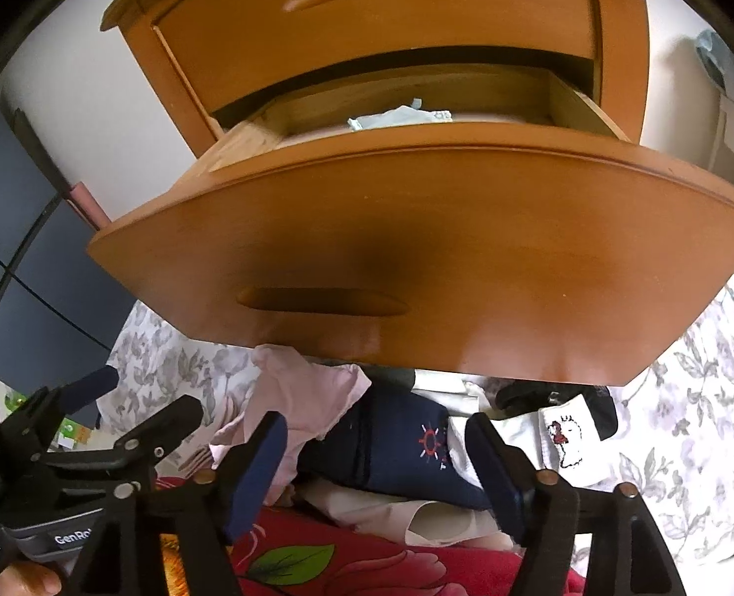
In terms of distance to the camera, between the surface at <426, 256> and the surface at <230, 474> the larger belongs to the surface at <426, 256>.
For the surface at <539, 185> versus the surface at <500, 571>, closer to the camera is the surface at <539, 185>.
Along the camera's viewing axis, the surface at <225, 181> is 3.8 inches out.
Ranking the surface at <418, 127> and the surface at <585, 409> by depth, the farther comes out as the surface at <585, 409>.
